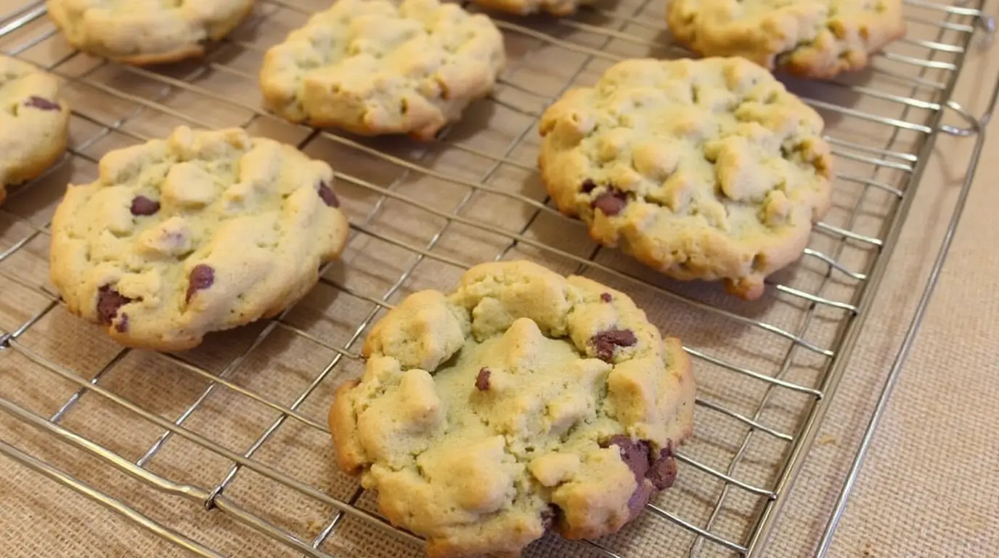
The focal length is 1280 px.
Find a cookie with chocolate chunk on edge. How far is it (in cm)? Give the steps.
Pixel: (194, 236)
Edge pixels: (50, 272), (337, 200)
Span in the image = sqrt((337 - 50)^2 + (272 - 200)^2) = 296 px
Physical span ≈ 7.5 cm
Distance from the camera = focal length * physical span / span in the image = 1280 * 7.5 / 296 = 32.4 cm
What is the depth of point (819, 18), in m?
0.383
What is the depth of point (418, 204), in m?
0.353
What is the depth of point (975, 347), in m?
0.329
